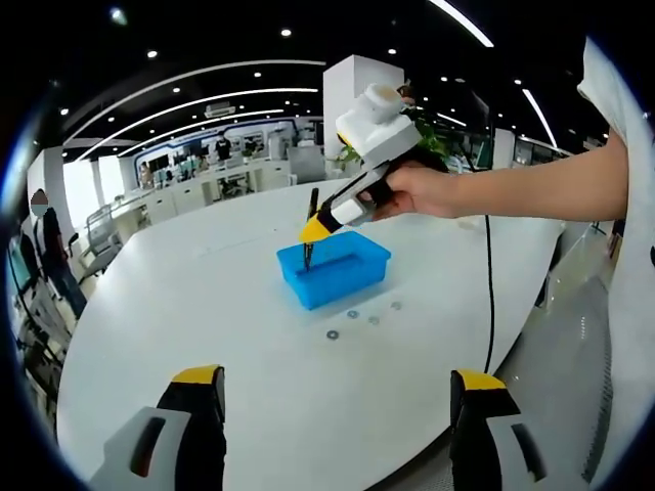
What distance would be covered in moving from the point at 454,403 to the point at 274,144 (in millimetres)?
3337

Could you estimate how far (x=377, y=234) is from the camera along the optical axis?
55.2 centimetres

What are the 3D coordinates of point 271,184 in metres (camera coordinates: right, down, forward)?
(-0.826, -0.976, 2.437)

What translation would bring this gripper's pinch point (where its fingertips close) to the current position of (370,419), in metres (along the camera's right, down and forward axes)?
(0.030, 0.105, 0.068)

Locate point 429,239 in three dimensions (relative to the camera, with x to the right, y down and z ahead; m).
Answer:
(0.235, -0.063, 0.528)

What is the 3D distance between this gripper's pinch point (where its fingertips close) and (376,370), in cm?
14.6

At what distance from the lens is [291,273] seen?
1.072 ft

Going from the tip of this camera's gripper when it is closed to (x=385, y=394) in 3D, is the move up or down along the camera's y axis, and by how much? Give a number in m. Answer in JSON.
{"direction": "down", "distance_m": 0.088}

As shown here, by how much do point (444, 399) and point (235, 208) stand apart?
0.92 meters

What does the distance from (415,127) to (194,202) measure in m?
2.54

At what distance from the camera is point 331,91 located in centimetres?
248.5

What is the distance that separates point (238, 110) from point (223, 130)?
58.3 cm

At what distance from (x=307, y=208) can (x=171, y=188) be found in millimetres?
2167

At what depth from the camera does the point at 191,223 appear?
0.70 meters

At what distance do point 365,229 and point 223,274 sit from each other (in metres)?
0.38

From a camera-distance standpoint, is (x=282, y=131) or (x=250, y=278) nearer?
(x=250, y=278)

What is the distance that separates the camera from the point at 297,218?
0.67 meters

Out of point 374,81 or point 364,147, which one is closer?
point 364,147

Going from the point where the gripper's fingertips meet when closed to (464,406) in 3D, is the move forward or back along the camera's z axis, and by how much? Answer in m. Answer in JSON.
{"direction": "back", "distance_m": 0.053}

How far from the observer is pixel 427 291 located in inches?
14.09

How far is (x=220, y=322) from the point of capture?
0.30 meters

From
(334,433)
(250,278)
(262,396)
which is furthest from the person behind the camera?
(250,278)

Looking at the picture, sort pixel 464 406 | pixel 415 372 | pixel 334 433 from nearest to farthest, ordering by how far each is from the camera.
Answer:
pixel 464 406
pixel 334 433
pixel 415 372

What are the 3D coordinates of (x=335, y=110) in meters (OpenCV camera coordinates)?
(-0.058, -2.247, 2.594)

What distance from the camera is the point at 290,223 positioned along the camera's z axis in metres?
0.63

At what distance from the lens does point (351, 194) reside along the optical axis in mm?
211

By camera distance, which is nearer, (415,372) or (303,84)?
(415,372)
